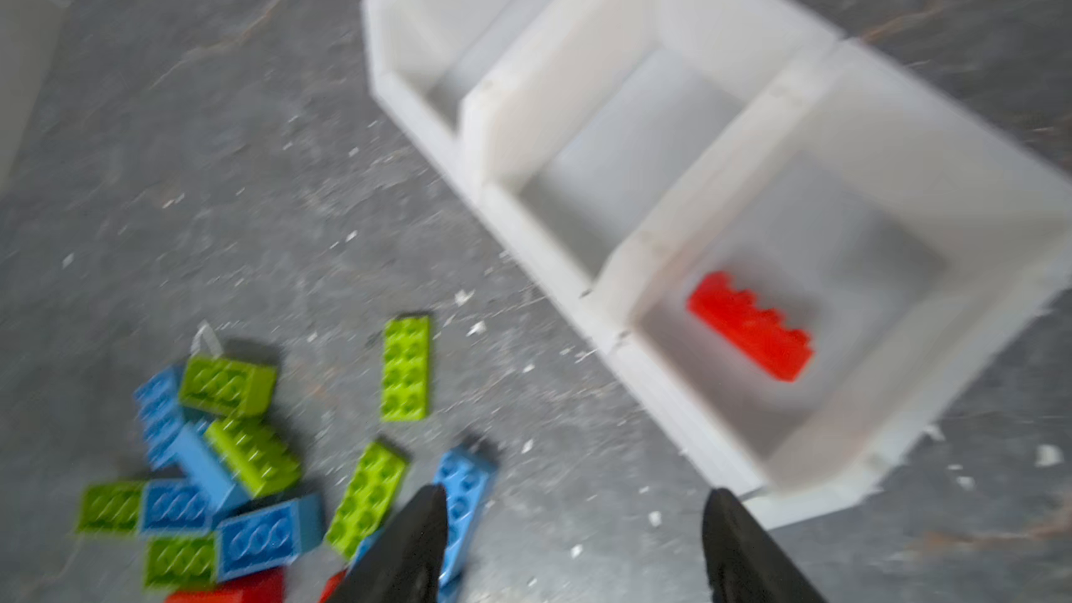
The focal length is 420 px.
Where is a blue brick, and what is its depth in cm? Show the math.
Position in the image: (265, 538)
Endpoints: (217, 551), (322, 523)
Apparent size = √((322 - 217)² + (551 - 523)²) = 109 px
Physical size ≈ 7.0 cm
Distance = focal length · physical size / apparent size = 420 · 7.0 / 109 = 27.0 cm
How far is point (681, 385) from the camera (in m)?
0.212
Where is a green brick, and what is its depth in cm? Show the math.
Position in the image: (244, 441)
Endpoints: (225, 419), (283, 489)
Apparent size = √((283 - 225)² + (489 - 419)²) = 91 px
Physical size ≈ 6.4 cm
Distance = focal length · physical size / apparent size = 420 · 6.4 / 91 = 29.5 cm
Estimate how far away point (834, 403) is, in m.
0.230
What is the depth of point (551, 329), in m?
0.279
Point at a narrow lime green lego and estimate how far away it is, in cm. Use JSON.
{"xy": [378, 475], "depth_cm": 27.4}
